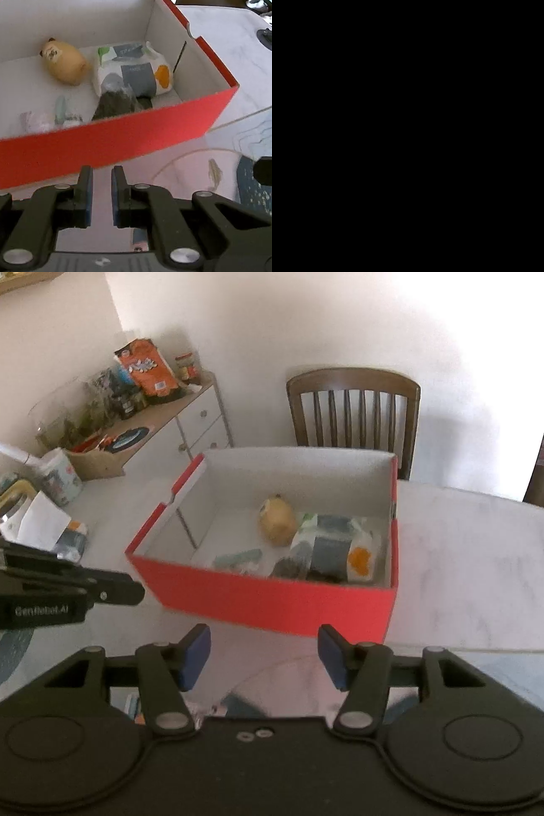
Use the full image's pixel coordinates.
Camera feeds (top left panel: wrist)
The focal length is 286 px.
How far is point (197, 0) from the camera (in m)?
2.178
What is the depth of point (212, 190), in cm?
32.7
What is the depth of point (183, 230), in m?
0.070
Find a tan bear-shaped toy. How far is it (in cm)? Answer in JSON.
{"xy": [64, 60], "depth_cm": 37.0}
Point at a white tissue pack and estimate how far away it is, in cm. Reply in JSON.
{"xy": [134, 73], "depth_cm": 37.6}
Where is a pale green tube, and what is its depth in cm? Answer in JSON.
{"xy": [59, 108], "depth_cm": 34.0}
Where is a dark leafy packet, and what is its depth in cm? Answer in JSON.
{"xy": [116, 104], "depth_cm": 34.6}
